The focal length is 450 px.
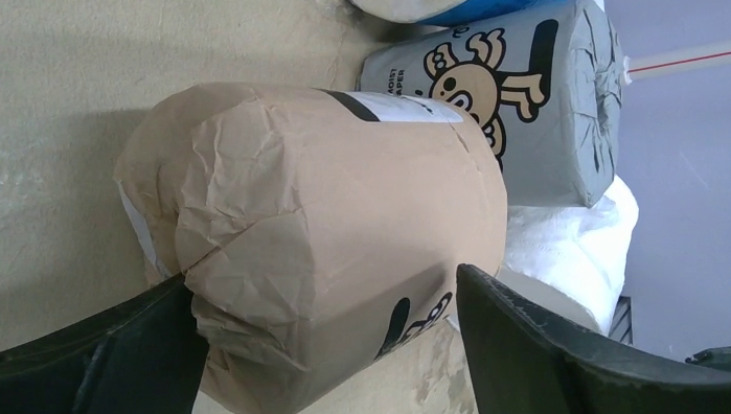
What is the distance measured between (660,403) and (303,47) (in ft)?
0.72

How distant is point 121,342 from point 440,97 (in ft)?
0.58

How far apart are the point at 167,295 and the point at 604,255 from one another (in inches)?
9.22

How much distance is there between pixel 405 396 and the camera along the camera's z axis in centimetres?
29.8

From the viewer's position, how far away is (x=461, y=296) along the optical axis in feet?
0.46

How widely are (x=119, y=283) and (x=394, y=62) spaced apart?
171 millimetres

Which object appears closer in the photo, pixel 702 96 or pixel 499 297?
pixel 499 297

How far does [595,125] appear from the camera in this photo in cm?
21.0

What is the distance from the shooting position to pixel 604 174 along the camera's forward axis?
22.5 centimetres

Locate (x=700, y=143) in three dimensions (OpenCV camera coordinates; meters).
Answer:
(0.439, -0.083, 0.591)

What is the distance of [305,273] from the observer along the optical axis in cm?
11.1

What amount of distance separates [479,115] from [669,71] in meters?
0.42

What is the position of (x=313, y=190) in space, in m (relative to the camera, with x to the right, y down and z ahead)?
(-0.013, -0.004, 0.114)

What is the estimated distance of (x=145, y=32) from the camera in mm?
174

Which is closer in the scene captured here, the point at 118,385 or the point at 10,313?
the point at 118,385

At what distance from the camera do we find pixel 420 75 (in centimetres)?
22.9

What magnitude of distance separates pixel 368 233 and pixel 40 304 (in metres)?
0.12

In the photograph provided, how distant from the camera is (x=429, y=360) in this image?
318 millimetres

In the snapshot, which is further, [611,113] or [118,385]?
[611,113]

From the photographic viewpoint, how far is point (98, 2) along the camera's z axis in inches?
6.34

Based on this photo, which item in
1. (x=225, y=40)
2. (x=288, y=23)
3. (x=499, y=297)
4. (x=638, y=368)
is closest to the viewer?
(x=638, y=368)

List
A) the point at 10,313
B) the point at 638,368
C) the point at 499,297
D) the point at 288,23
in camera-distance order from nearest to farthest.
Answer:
the point at 638,368, the point at 499,297, the point at 10,313, the point at 288,23

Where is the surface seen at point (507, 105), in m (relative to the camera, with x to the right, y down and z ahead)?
(0.064, -0.046, 0.203)
